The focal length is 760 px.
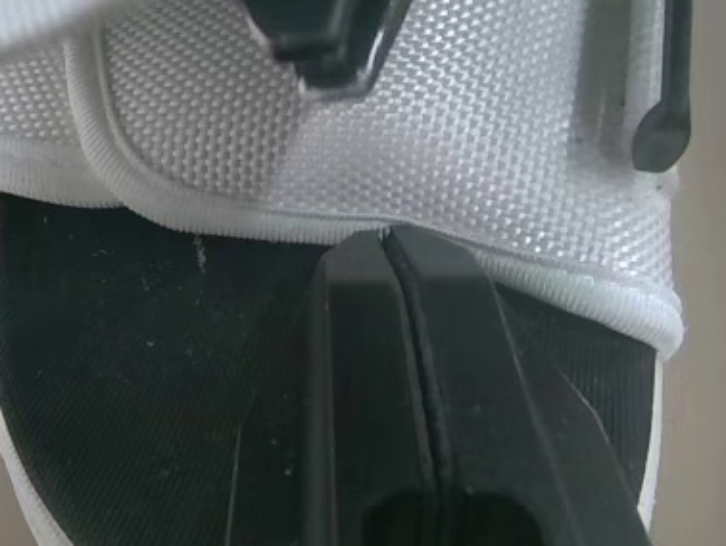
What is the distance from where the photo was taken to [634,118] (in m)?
0.104

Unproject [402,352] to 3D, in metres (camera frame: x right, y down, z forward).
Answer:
(0.003, 0.007, 0.065)

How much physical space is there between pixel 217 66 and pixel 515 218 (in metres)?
0.045

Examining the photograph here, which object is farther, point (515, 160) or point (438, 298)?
point (515, 160)

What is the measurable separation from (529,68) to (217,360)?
0.059 m

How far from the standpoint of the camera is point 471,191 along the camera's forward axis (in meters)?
0.098

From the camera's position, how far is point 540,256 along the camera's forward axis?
0.320ft

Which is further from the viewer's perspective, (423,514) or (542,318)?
(542,318)

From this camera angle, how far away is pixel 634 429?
0.324ft

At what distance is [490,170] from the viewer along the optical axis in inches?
3.91

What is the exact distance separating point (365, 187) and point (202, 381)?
33 millimetres

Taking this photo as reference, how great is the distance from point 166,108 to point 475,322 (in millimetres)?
57

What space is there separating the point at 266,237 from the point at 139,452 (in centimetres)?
3.2

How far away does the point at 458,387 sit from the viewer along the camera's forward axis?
0.205ft

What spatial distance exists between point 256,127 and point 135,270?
26mm

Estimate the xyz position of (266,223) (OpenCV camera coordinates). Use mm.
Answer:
(-13, -7, 100)

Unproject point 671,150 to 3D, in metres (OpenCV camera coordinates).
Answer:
(0.042, -0.017, 0.104)

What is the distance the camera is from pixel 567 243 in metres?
0.099

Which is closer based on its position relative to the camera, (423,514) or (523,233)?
(423,514)

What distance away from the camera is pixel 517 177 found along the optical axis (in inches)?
3.93

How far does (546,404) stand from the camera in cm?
6.4
